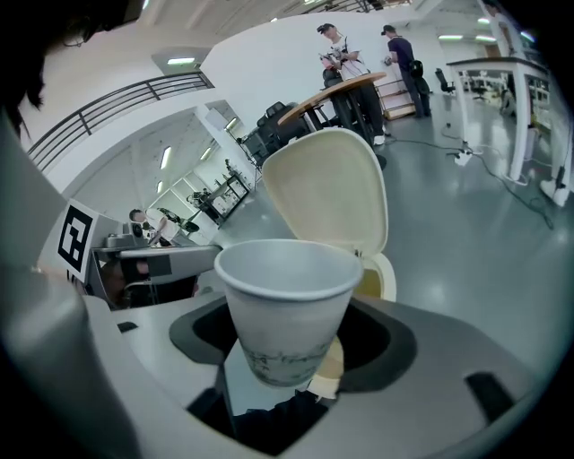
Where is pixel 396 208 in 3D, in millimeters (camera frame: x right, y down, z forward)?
(659, -120, 685)

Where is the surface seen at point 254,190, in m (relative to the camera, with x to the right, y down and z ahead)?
(-0.721, -0.818, 2.836)

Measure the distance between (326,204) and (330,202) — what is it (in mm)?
10

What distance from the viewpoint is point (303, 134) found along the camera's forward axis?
6.233 feet

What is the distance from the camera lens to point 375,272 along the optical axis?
224 mm

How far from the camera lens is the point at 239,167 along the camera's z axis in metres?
3.019

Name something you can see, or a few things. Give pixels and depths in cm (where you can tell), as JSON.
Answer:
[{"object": "lid", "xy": [331, 193], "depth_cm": 19.7}, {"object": "white paper cup", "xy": [284, 304]}]

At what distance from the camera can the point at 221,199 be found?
2779 mm

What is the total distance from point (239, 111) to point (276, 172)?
388.1 centimetres

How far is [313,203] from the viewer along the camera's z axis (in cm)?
23.1

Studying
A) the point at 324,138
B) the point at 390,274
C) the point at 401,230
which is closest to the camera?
the point at 324,138

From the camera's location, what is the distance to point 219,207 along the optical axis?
2.713 m

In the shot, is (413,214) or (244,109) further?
(244,109)

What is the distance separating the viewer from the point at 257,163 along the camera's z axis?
2417mm

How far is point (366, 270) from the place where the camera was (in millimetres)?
242

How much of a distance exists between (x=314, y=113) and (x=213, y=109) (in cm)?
192.1

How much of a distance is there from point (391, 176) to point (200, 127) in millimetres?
5369

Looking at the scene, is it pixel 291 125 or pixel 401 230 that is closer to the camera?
pixel 401 230
